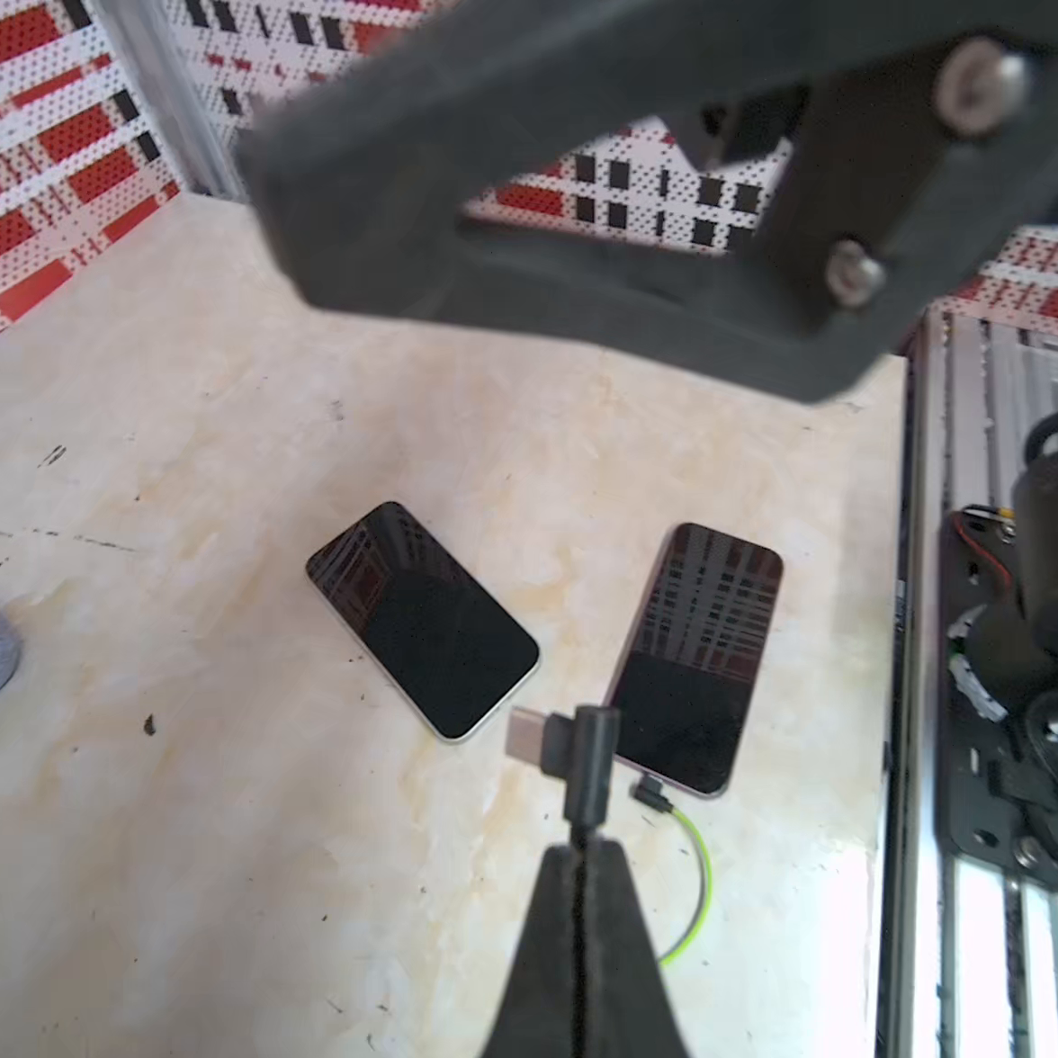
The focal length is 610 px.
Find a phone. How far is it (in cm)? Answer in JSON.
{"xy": [458, 654], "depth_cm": 34.4}
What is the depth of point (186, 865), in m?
0.29
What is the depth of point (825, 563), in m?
0.38
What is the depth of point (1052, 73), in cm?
5.4
